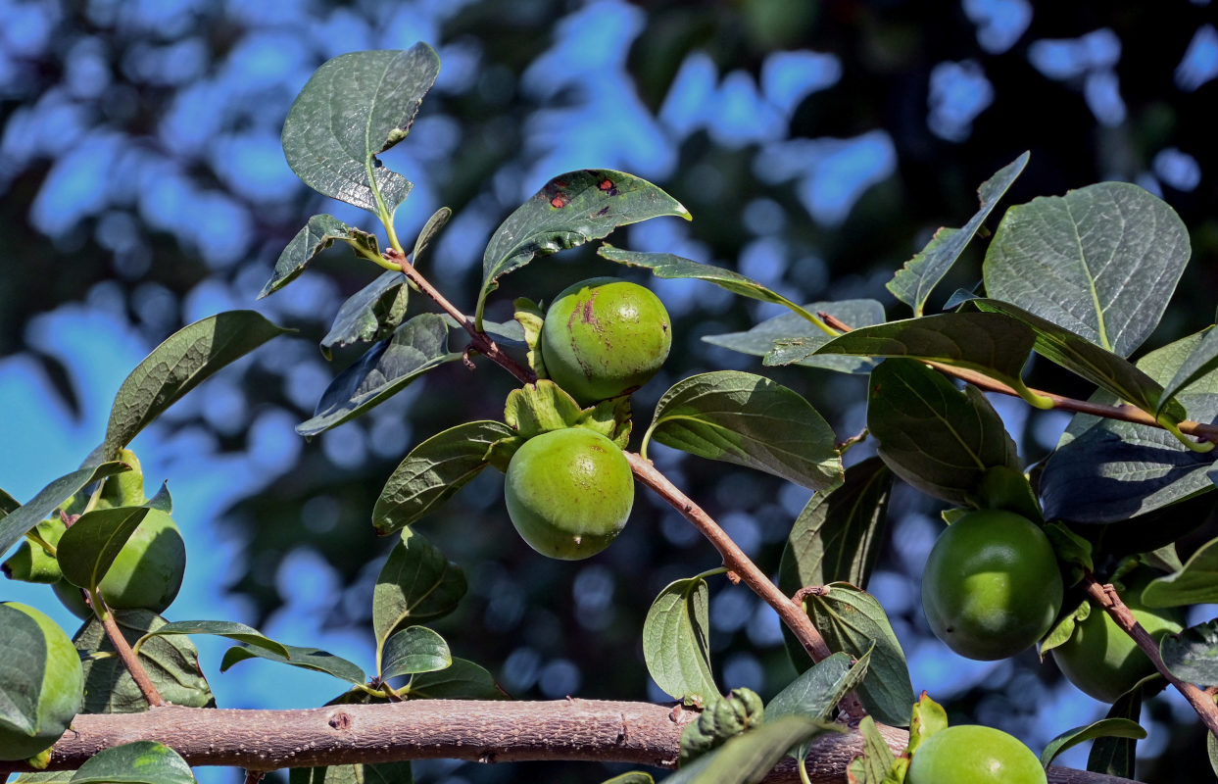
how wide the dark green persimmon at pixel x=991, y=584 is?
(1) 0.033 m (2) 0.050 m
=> (2) 0.050 m
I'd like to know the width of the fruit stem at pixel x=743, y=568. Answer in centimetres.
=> 0.6 cm
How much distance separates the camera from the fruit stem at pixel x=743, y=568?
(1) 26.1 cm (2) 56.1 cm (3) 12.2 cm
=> (2) 56.1 cm
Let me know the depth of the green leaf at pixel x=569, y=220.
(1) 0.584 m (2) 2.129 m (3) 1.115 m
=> (1) 0.584 m
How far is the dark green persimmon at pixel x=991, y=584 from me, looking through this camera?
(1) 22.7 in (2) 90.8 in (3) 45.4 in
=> (1) 22.7 in
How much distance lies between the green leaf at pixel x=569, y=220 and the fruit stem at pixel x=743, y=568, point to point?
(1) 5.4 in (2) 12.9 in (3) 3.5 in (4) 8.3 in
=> (1) 5.4 in
